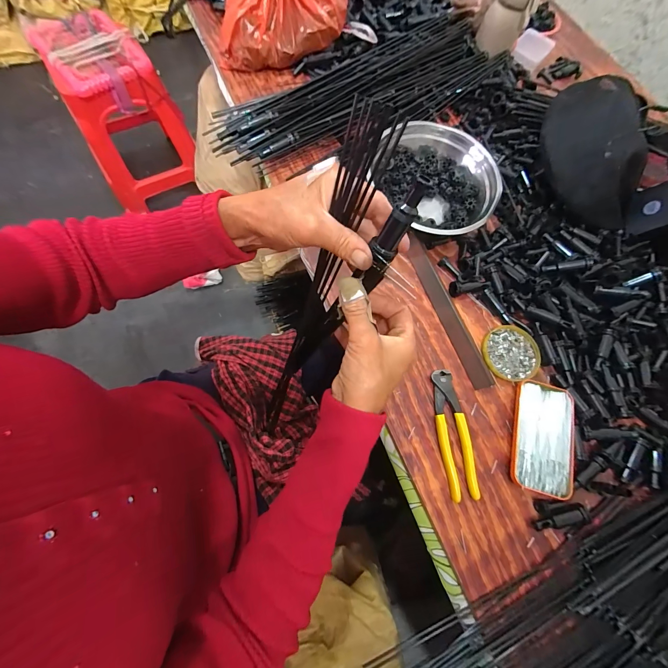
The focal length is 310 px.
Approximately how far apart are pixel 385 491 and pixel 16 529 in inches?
41.97

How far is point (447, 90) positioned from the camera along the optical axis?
0.62 m

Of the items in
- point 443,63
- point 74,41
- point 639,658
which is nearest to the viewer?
point 639,658

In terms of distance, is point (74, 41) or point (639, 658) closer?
point (639, 658)

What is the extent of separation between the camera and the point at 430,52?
626mm

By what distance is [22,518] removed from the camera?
0.531ft

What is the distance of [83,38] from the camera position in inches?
39.32

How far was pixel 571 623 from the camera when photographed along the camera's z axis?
1.180 ft

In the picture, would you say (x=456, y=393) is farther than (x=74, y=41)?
No

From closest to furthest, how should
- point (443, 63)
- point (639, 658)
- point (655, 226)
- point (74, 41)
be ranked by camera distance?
point (639, 658)
point (655, 226)
point (443, 63)
point (74, 41)

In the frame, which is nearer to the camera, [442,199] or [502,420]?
[502,420]

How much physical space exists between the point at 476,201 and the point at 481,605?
583 mm

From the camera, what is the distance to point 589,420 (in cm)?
42.4

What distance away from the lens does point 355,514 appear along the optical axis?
3.609ft

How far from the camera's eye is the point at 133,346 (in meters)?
1.18

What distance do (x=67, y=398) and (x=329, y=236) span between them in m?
0.22

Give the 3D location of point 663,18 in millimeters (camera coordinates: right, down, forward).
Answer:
(1304, -1248, 1212)

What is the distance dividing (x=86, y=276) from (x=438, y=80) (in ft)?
2.35

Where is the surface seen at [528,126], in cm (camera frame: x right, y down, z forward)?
(38.7, -41.1, 60.8)

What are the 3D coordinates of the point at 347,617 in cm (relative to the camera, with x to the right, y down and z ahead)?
(2.3, 50.6, 54.6)

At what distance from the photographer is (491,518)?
1.291 feet

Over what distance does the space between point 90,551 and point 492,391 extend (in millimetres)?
463

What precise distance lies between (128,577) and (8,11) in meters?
2.55
